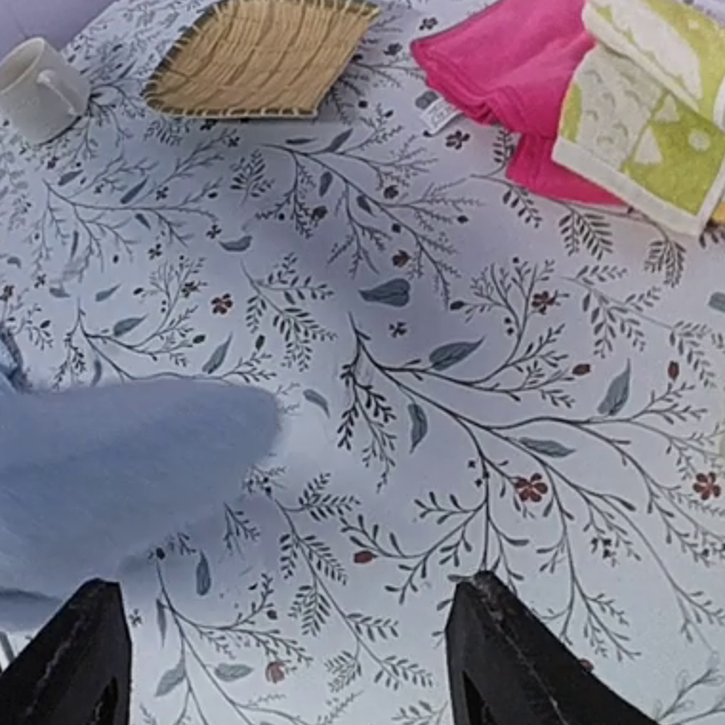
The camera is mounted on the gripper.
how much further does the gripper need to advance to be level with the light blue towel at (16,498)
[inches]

around 2.4 in

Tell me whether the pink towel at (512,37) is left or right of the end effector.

right

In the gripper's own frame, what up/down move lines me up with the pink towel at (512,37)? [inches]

up by 2.4 in

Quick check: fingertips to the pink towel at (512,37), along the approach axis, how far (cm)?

around 40.0 cm

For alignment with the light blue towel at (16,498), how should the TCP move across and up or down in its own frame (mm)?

left by 75 mm; down by 40 mm

